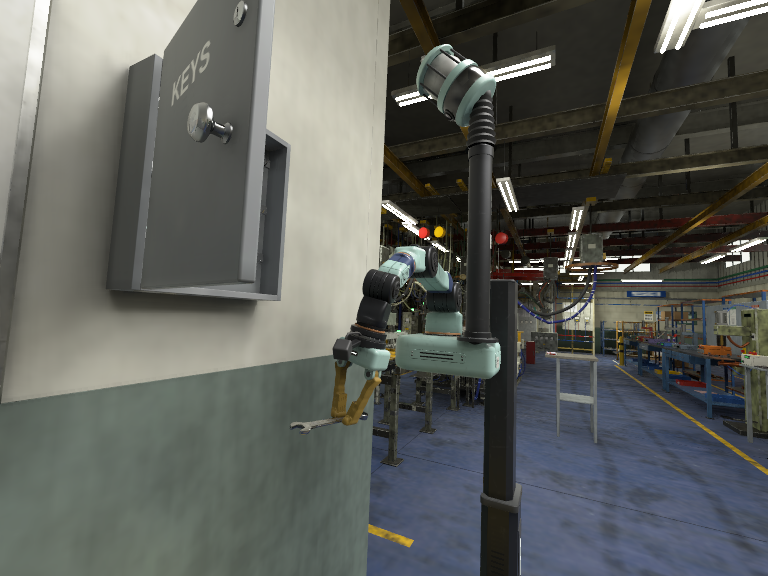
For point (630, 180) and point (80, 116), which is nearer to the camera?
point (80, 116)

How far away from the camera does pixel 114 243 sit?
518 millimetres

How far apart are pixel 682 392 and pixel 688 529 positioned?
238.71 inches

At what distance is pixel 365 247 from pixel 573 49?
5656 mm

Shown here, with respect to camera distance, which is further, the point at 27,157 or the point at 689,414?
the point at 689,414

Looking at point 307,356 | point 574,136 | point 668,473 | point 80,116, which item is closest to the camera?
point 80,116

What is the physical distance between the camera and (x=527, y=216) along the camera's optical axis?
770.5 centimetres

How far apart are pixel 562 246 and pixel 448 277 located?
11262mm

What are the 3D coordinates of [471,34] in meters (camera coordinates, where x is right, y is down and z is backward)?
(0.718, -2.081, -2.792)

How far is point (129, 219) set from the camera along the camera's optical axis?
19.90 inches

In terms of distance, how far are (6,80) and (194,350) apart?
1.478 ft

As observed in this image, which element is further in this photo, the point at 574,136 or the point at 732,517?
the point at 574,136

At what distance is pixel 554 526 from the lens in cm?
213.7

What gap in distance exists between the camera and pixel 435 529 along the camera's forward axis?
2057 mm

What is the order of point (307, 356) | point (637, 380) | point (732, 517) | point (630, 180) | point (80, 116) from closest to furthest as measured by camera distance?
point (80, 116), point (307, 356), point (732, 517), point (630, 180), point (637, 380)

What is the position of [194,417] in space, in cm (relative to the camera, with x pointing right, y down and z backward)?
(-36.0, 24.6, -64.7)

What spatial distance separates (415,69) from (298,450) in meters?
6.022

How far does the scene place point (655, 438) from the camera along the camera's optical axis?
12.781ft

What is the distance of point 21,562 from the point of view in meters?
0.437

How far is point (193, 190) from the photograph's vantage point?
14.60 inches

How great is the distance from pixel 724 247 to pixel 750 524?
11675 mm

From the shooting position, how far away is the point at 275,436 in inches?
32.87

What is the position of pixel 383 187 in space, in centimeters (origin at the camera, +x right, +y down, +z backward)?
(-1.5, -310.3, -1049.9)
